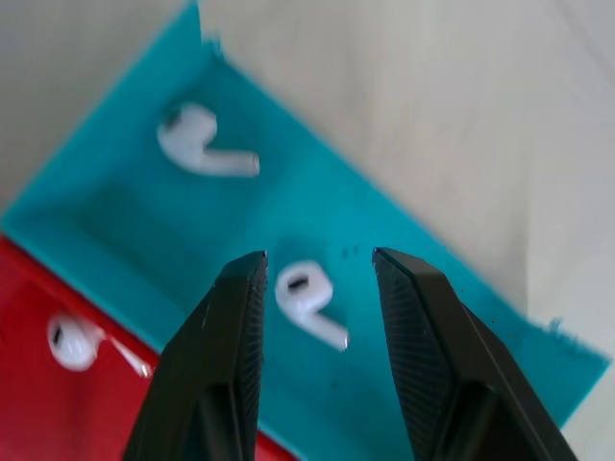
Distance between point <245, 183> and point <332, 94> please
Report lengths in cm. Roughly 5.3 cm in a straight line.
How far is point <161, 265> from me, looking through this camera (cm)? Around 14.7 cm.
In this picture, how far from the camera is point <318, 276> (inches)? It's about 6.1 in away.
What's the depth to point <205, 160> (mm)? Looks like 150 mm.
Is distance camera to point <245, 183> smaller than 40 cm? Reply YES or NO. YES
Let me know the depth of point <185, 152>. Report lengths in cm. 14.4 cm, roughly.
